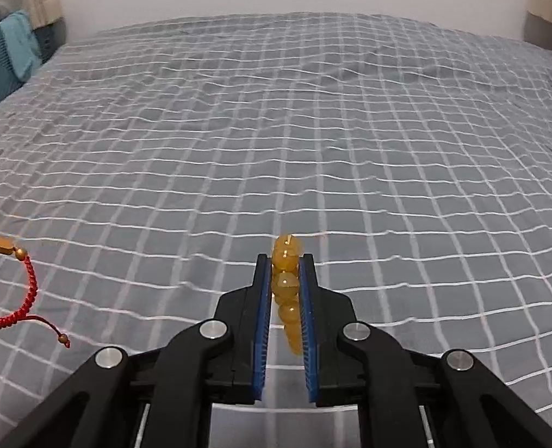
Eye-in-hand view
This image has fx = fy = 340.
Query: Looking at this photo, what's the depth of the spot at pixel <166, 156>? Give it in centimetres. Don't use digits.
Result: forty-nine centimetres
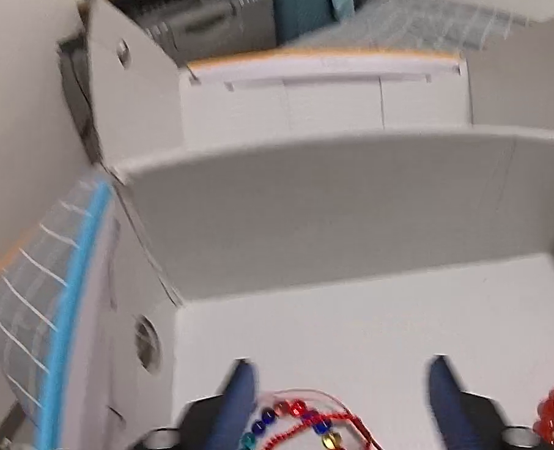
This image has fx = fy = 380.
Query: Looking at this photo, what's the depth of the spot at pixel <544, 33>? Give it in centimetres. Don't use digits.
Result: twenty-five centimetres
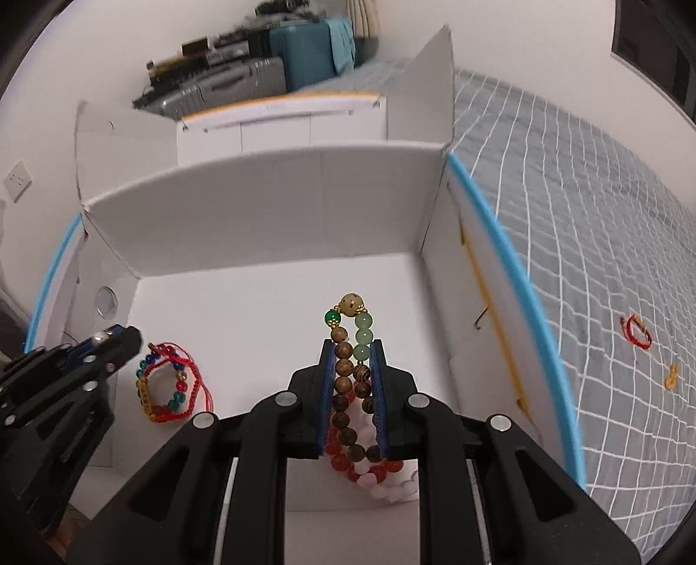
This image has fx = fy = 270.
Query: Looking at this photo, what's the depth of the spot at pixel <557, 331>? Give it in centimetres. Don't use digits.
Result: twenty-two centimetres
